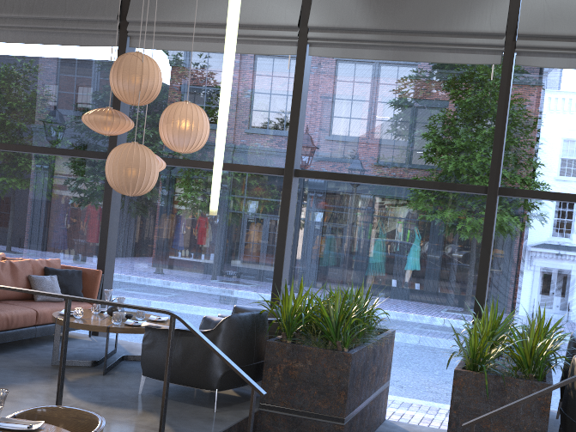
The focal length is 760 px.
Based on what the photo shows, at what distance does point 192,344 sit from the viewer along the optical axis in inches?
227

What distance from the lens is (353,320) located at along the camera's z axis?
588 centimetres

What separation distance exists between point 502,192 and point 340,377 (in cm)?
266

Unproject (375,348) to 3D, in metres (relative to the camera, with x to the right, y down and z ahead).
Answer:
(0.76, 1.15, 6.56)

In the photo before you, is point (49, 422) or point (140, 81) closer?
point (49, 422)

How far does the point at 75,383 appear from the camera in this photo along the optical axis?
6.18 m

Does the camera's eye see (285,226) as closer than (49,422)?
No

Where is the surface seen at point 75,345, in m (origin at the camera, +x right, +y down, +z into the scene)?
(-2.17, 1.32, 7.81)

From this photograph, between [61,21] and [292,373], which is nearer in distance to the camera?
[292,373]

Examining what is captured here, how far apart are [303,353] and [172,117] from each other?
257cm

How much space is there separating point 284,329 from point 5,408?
209cm

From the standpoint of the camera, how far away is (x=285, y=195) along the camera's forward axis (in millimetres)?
7872

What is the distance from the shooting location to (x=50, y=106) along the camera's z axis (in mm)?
28294

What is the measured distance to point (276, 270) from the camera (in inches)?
310

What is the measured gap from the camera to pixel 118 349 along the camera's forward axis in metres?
7.85

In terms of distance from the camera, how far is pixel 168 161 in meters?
8.37

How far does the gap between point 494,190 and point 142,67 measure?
3.44 metres

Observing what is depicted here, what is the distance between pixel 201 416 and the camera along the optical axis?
554 centimetres

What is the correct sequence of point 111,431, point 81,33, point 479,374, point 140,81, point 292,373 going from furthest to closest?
point 81,33 → point 140,81 → point 292,373 → point 479,374 → point 111,431

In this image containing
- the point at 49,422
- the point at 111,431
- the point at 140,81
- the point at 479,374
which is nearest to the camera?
the point at 49,422

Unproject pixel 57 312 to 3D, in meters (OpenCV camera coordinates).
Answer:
(-2.13, 0.89, 7.10)

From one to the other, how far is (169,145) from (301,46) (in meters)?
1.79

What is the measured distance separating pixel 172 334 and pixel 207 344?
25 centimetres
